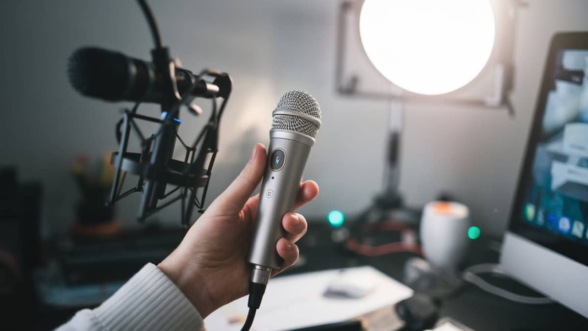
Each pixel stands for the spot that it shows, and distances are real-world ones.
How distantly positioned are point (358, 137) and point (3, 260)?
1049mm

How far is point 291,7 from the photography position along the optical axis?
4.01 ft

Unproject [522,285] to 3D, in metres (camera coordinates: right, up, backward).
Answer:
(0.53, -0.28, -0.89)

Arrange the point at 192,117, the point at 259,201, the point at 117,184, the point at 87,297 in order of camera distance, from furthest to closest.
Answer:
the point at 87,297
the point at 192,117
the point at 259,201
the point at 117,184

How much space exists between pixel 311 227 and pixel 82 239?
2.18 feet

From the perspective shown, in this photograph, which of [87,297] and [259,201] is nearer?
[259,201]

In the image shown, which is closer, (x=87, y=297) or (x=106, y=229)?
(x=87, y=297)

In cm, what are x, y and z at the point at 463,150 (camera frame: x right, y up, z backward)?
(58, 5, -132)

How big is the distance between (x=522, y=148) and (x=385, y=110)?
0.46 metres

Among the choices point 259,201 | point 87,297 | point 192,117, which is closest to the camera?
point 259,201

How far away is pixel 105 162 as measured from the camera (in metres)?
1.07

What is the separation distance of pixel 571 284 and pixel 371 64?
551 millimetres

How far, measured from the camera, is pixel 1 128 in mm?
1011

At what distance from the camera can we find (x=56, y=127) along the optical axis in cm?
105

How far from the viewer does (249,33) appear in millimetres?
1169

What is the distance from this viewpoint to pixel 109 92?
0.35m

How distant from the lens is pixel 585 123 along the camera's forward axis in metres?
0.64

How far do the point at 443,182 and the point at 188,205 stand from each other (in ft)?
3.88

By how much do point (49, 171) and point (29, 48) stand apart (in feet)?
1.08

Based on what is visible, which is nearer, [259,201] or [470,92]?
[259,201]

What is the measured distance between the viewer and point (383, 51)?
811 mm

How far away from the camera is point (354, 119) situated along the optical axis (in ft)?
4.40

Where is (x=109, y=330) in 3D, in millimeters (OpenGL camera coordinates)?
(-234, -209, -488)
